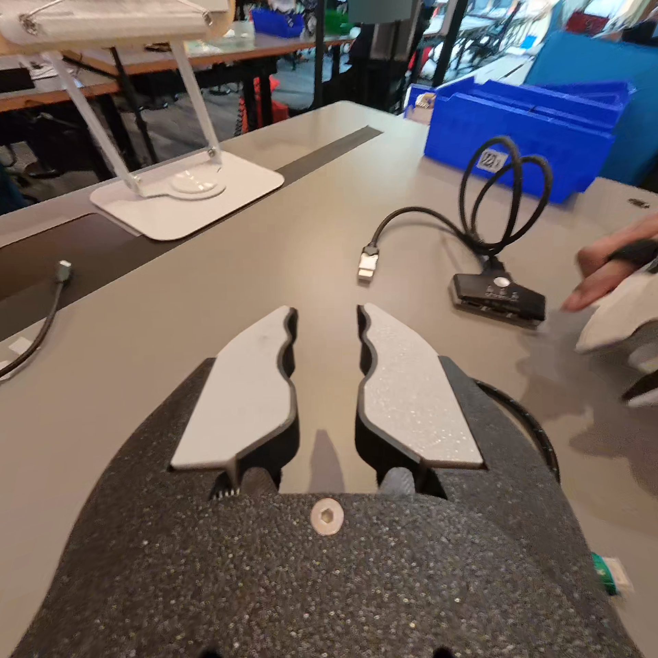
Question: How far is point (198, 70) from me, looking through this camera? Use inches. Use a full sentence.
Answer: The range from the camera to point (198, 70) is 58.7 inches.

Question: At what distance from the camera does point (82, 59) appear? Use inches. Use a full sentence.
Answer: From the viewpoint of this photo, point (82, 59) is 46.9 inches away.

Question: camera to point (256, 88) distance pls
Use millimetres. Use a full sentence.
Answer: From the lens, point (256, 88) is about 2249 millimetres away.

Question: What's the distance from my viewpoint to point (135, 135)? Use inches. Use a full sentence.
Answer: The z-distance from the camera to point (135, 135) is 98.3 inches.

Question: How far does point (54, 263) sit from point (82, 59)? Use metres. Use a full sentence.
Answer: The distance separating point (82, 59) and point (54, 263) is roughly 1.620 metres.

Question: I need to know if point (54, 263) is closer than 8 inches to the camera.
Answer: no

